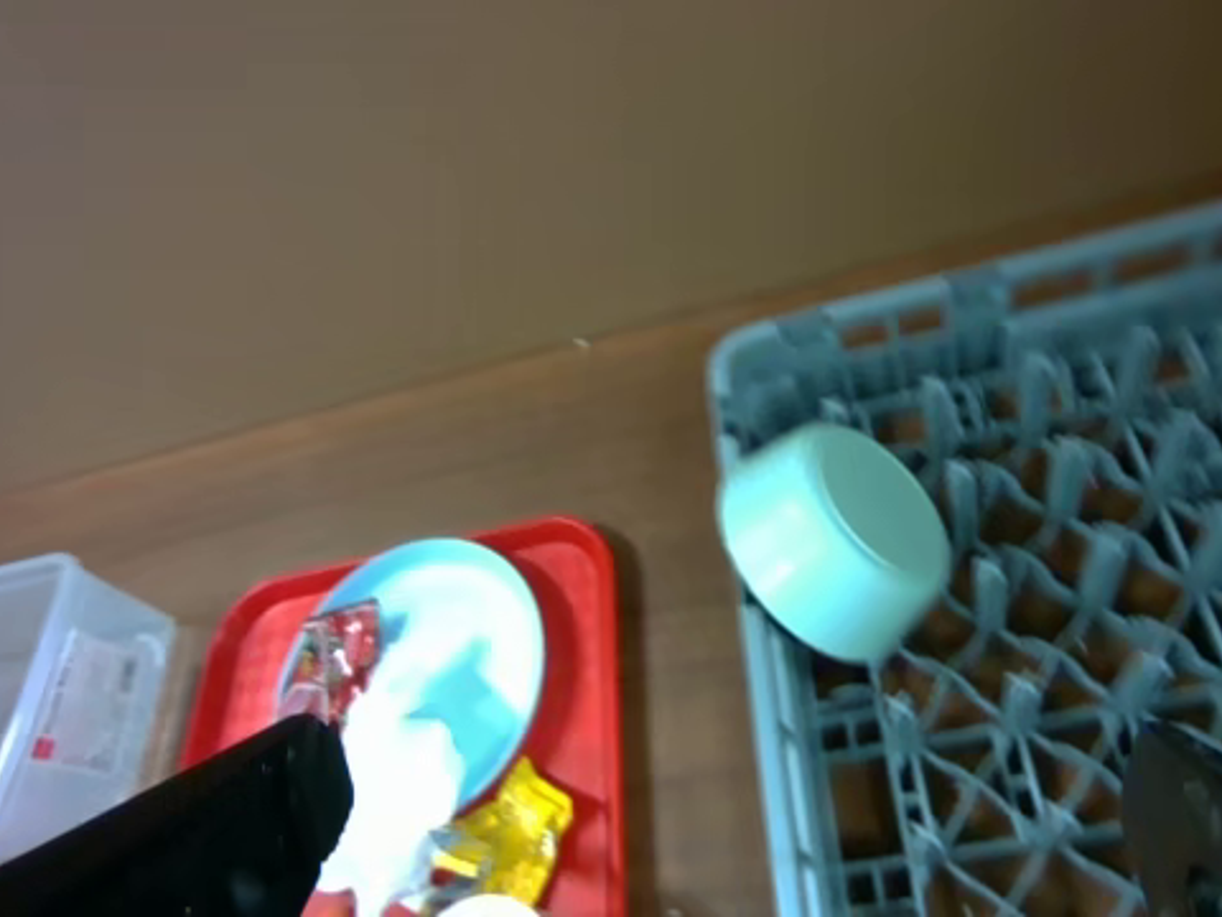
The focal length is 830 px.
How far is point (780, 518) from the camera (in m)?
0.367
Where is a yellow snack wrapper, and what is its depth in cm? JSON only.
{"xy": [500, 849], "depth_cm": 43.6}
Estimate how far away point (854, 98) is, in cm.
48.7
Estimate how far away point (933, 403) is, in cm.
45.2
